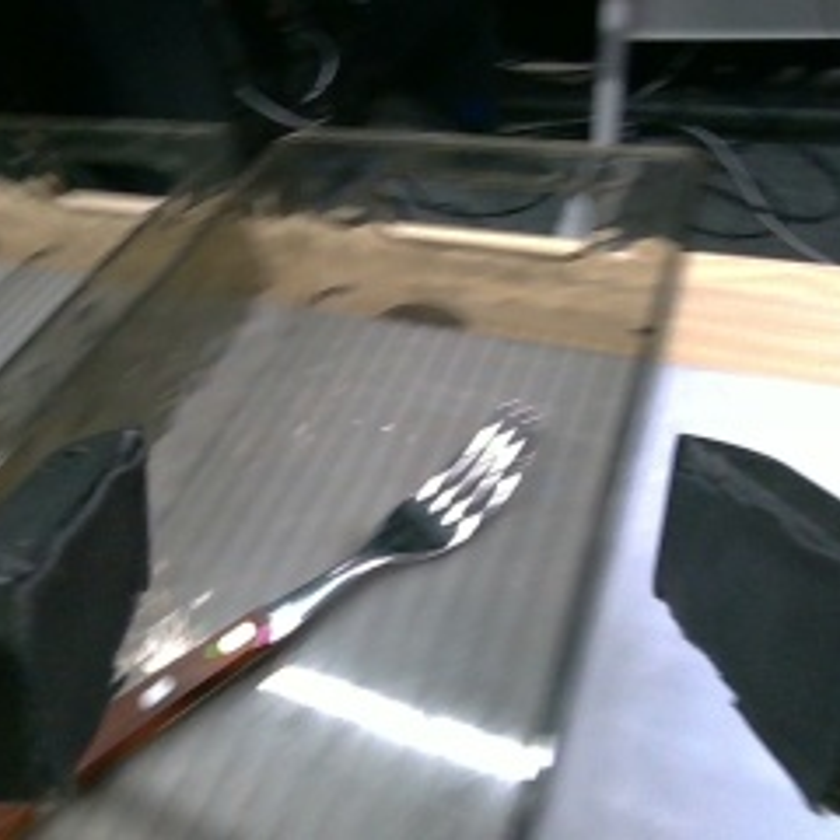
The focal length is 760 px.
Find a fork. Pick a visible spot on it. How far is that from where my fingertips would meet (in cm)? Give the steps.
Where the fingertips would meet: at (389, 464), depth ≈ 11.2 cm
Fork: at (460, 498), depth ≈ 25.6 cm
Forward = object depth - fingertip depth = 25.6 - 11.2 = 14.4 cm
Right of the fingertips ≈ 3.5 cm
Down from the fingertips ≈ 2.0 cm
Distance = √(forward² + right² + down²) = √(14.4² + 3.5² + 2.0²) = 15.0 cm
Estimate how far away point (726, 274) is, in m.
0.303
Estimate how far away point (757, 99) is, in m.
1.483
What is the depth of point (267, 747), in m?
0.212
